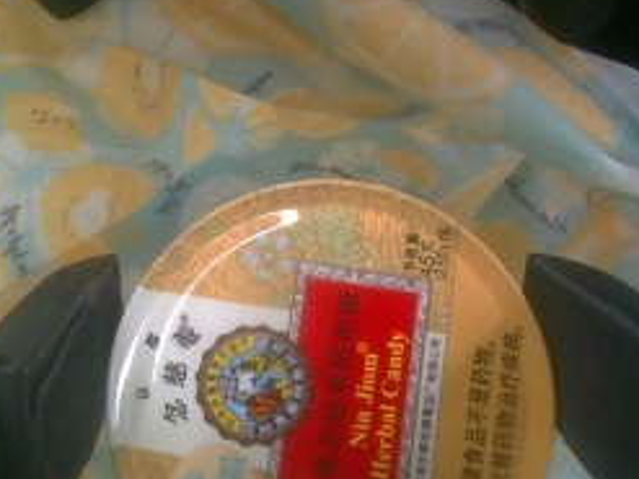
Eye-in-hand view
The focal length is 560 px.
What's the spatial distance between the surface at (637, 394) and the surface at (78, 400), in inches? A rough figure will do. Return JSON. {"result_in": 3}
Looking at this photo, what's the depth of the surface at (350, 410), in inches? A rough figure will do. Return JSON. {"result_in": 3}
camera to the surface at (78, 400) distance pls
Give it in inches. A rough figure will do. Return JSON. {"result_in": 3}
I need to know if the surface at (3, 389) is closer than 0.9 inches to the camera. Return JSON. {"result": false}
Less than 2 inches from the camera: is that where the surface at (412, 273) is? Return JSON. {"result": false}
